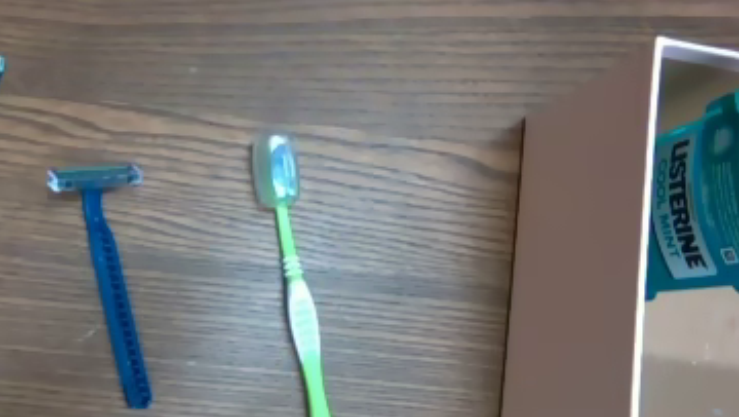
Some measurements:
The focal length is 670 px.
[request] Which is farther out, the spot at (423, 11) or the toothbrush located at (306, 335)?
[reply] the spot at (423, 11)
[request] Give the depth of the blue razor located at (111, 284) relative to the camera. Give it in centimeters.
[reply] 29.2 cm
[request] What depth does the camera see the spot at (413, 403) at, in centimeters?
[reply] 32.9 cm
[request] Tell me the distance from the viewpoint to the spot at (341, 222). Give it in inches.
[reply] 13.2 in
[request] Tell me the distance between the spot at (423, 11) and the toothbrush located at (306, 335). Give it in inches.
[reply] 7.2 in
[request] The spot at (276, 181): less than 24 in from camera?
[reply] yes
